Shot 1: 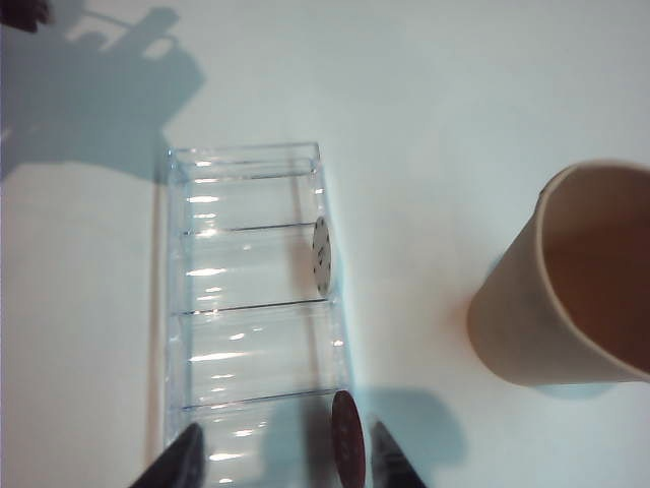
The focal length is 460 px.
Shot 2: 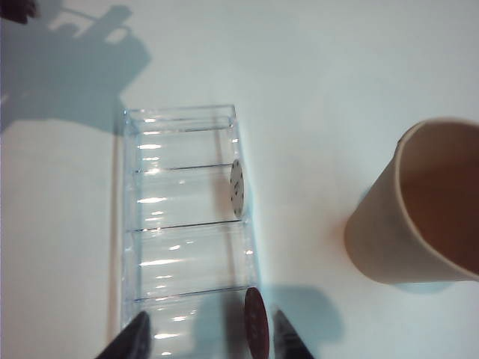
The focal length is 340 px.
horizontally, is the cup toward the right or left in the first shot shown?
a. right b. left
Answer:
a. right
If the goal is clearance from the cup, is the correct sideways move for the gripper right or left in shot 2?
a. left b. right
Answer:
a. left
